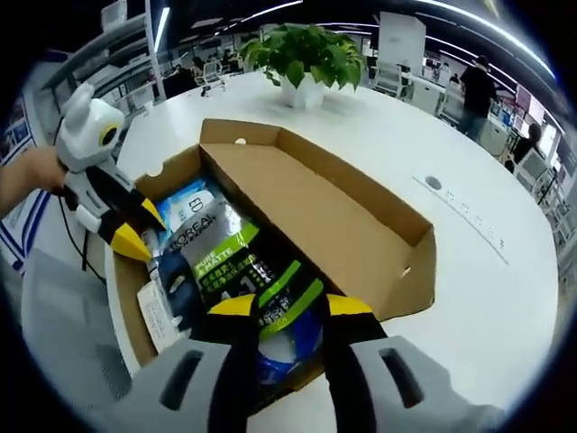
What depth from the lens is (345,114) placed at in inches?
20.08

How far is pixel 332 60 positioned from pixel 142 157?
24.19 inches

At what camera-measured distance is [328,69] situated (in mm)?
401

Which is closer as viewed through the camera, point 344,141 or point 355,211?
point 355,211

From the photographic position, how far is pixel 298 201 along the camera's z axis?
0.620 ft

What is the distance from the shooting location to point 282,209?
164 mm

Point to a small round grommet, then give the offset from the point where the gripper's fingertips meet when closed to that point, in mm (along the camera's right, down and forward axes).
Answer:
[435, 181], offset (289, -120, 175)

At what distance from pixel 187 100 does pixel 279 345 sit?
3.986ft

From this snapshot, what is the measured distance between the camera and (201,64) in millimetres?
3508

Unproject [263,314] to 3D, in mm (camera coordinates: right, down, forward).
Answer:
(-18, 72, 121)

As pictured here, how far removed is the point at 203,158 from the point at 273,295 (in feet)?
0.721

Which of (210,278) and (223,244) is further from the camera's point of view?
(223,244)

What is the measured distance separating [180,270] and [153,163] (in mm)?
401

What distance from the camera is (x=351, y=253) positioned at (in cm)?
14.6

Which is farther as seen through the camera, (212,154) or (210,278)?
(212,154)

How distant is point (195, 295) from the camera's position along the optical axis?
135mm

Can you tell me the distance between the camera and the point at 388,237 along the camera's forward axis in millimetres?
198

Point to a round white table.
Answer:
[505, 297]

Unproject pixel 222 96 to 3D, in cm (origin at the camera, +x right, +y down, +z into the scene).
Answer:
(-32.3, -56.2, 75.1)

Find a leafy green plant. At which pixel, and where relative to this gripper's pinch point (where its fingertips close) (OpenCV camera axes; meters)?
(307, 54), offset (0.038, -0.473, 0.241)

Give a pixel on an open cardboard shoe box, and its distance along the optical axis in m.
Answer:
(361, 230), 0.187 m
